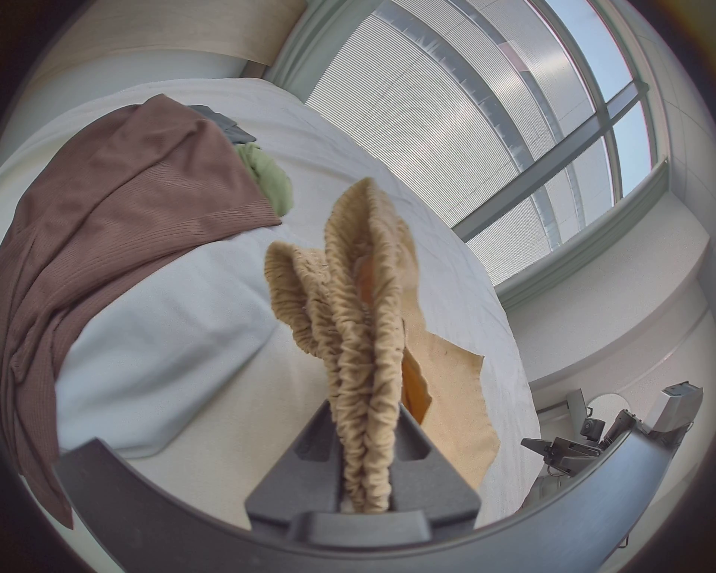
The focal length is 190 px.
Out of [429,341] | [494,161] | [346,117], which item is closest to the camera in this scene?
[429,341]

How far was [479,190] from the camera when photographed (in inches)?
43.91

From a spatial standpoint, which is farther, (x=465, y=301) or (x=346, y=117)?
(x=346, y=117)

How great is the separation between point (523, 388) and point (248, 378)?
1032mm

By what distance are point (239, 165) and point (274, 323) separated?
178mm

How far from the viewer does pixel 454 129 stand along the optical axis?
33.23 inches

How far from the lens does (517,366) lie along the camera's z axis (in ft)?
2.34

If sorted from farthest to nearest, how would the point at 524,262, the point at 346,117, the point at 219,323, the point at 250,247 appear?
the point at 524,262, the point at 346,117, the point at 250,247, the point at 219,323

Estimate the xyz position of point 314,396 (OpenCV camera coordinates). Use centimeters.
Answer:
(-4.0, 10.1, 16.3)

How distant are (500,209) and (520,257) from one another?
0.58 metres

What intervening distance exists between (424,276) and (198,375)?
1.443 ft

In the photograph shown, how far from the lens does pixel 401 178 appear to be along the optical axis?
110.4 cm

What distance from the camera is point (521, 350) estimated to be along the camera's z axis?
1470 millimetres

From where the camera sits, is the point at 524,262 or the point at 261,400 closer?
the point at 261,400

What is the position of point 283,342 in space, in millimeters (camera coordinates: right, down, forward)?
(-69, 52, 172)

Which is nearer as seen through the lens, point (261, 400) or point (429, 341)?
point (261, 400)

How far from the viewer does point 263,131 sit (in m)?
0.32

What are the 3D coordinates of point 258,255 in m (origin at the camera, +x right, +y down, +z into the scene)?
(-0.088, -0.028, 0.160)

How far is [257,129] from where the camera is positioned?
1.030 feet

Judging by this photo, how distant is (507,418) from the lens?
0.39m

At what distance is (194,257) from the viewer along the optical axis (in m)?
0.12

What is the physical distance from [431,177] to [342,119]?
0.64 m

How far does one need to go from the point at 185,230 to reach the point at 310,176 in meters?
0.29
